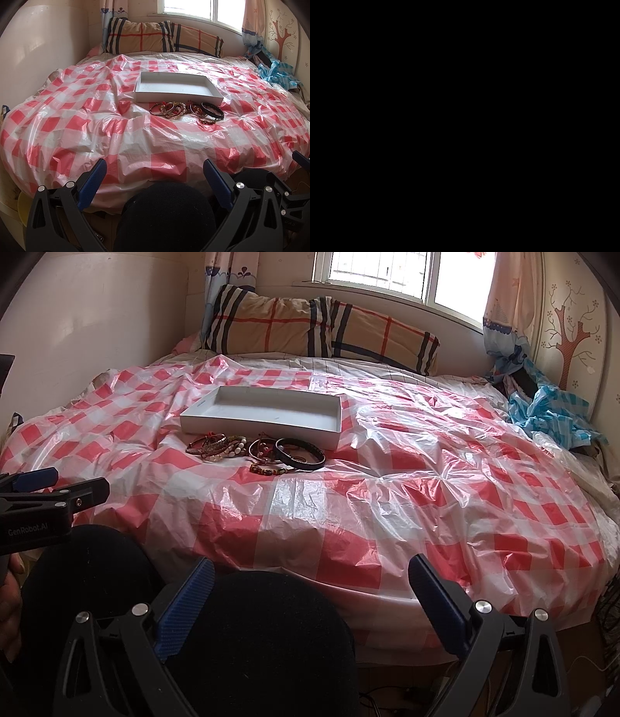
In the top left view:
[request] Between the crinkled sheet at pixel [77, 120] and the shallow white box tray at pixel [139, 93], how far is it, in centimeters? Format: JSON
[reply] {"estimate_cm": 19.1}
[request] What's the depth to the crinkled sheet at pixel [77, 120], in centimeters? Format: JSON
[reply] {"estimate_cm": 25.9}
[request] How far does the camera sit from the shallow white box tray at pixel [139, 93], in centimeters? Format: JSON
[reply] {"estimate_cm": 34.0}
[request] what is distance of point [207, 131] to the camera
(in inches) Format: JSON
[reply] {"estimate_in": 9.5}
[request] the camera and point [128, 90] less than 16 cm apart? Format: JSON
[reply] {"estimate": false}
